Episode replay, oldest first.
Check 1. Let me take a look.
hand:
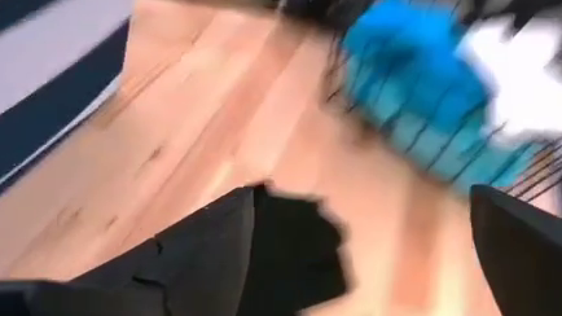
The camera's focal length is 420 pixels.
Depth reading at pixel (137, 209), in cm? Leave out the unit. 37
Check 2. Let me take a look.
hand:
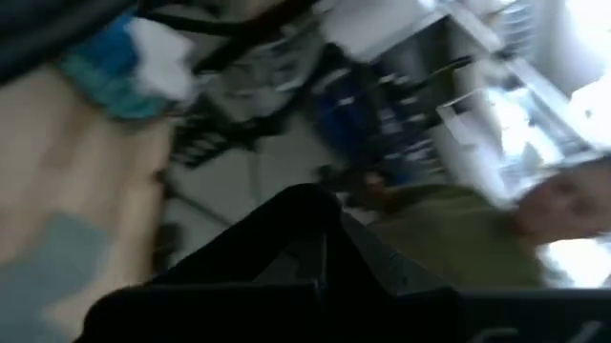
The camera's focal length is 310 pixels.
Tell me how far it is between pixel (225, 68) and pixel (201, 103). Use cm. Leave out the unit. 15
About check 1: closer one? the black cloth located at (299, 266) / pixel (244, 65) black cloth located at (299, 266)
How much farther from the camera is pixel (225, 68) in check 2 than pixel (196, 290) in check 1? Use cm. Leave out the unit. 65
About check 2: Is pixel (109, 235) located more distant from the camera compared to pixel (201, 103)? No
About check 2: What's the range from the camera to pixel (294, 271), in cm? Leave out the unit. 6
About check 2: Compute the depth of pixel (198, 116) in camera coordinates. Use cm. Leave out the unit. 84
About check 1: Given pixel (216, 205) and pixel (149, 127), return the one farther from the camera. pixel (149, 127)
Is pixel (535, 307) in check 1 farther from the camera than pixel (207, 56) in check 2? No
